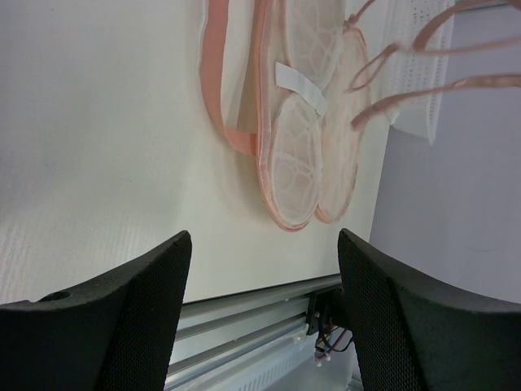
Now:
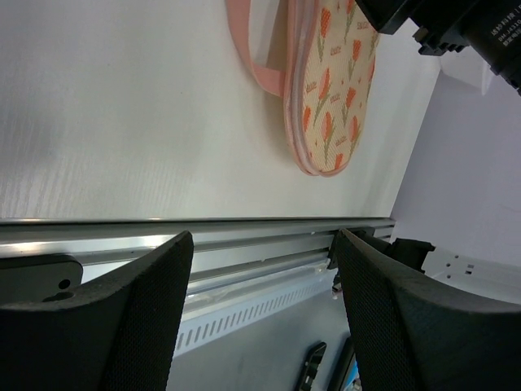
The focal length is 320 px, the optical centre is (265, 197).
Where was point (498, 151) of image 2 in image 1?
[454, 196]
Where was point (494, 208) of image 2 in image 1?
[460, 251]
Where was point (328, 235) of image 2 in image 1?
[303, 298]
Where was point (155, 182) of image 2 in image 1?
hidden
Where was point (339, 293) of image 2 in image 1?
[323, 359]
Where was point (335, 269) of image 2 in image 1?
[315, 333]
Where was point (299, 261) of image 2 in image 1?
[278, 332]
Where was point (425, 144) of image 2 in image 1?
[386, 194]
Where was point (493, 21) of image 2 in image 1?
moved
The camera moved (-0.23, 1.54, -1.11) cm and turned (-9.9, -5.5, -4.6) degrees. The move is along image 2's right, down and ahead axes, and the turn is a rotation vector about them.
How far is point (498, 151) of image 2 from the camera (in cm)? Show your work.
In image 1: (454, 196)
Lens distortion: small
Corrected for the turn = (454, 196) rotated by (9.9, 5.5, 4.6) degrees = (502, 156)
Shift in y = 156 − 151 = 5 px, too small to triangulate
Depth ≈ 73.5 cm
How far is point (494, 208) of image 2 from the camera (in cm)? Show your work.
In image 1: (460, 251)
Lens distortion: small
Corrected for the turn = (460, 251) rotated by (9.9, 5.5, 4.6) degrees = (497, 214)
Shift in y = 214 − 208 = 6 px, too small to triangulate
Depth ≈ 73.4 cm
